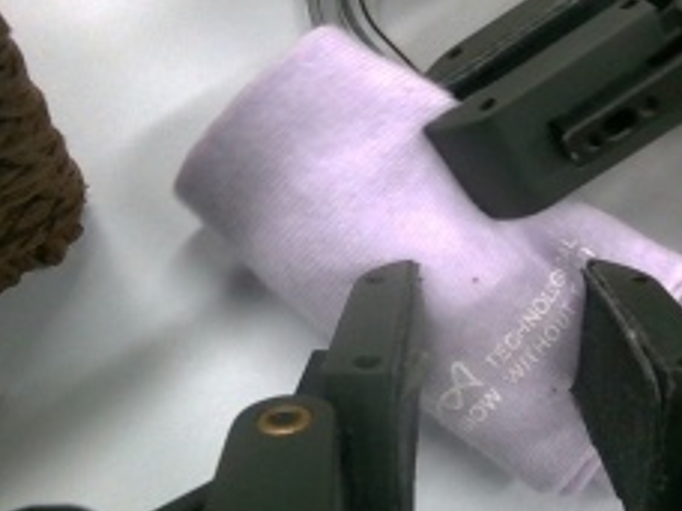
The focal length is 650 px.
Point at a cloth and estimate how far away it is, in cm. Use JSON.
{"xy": [360, 186], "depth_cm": 10.6}
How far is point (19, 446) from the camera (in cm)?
10.2
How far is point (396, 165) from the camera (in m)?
0.11
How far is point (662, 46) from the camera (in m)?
0.10
